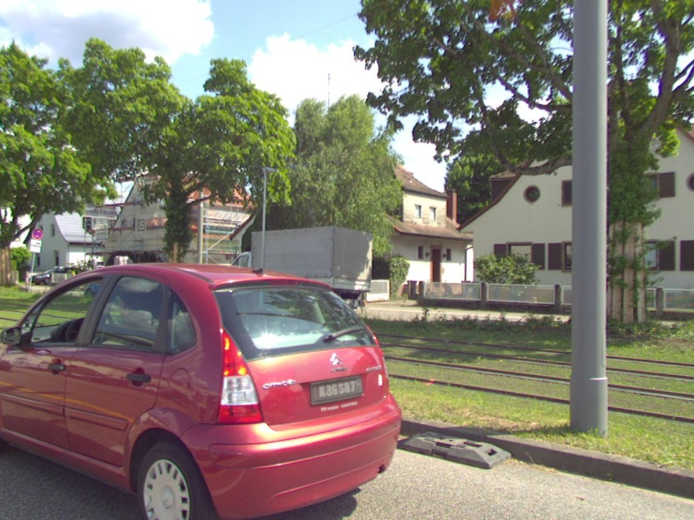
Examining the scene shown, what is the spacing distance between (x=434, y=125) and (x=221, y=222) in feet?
97.4

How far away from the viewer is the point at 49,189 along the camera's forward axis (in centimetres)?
3250

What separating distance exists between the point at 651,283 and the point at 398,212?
874 inches

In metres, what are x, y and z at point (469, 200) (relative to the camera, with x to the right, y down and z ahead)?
(9.42, -4.51, 48.11)

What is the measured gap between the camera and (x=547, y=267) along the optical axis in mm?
28929

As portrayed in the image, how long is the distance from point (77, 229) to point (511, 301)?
4815 centimetres

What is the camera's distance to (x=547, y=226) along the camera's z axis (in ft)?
95.0

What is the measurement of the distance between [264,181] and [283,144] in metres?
1.57

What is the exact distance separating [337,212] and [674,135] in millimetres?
13742

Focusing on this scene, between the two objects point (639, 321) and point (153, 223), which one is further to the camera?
point (153, 223)

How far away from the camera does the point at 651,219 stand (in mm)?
14222

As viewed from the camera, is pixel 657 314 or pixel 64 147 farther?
pixel 64 147

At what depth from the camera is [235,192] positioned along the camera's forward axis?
2213 centimetres

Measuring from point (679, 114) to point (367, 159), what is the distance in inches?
547

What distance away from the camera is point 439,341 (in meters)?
13.0

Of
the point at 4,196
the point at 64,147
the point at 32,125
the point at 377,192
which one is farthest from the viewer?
the point at 64,147

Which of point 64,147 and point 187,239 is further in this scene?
point 64,147

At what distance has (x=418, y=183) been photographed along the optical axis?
128 ft

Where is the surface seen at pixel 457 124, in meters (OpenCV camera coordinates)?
(3.41, -4.14, 19.31)

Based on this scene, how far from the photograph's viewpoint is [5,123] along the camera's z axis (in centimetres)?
3217

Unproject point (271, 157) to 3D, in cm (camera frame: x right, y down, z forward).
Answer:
(-270, -352, 2115)

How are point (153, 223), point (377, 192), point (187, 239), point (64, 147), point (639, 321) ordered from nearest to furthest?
point (639, 321) < point (187, 239) < point (377, 192) < point (64, 147) < point (153, 223)

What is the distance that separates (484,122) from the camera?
17.0 metres
